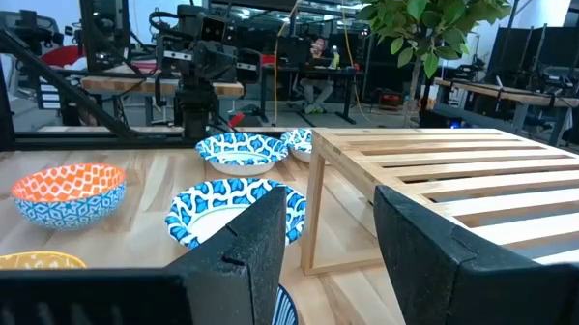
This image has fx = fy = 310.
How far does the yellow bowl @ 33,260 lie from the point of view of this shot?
268 millimeters
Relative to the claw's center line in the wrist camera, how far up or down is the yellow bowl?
down: 126 millimeters
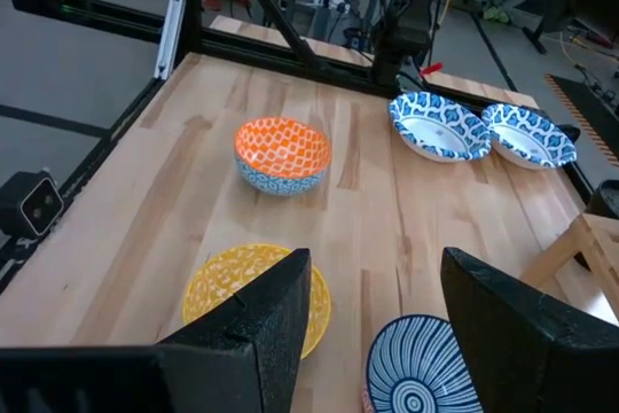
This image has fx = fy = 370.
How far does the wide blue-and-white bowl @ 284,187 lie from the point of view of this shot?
437 millimeters
